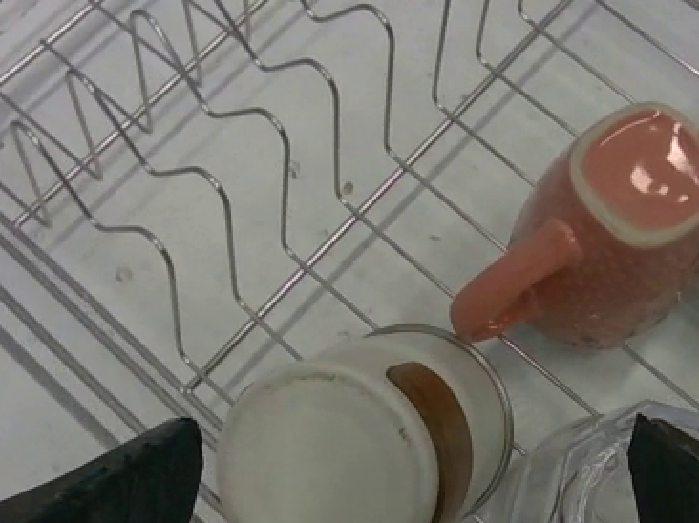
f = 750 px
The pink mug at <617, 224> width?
Around 60 millimetres across.

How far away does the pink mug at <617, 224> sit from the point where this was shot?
Close to 214 millimetres.

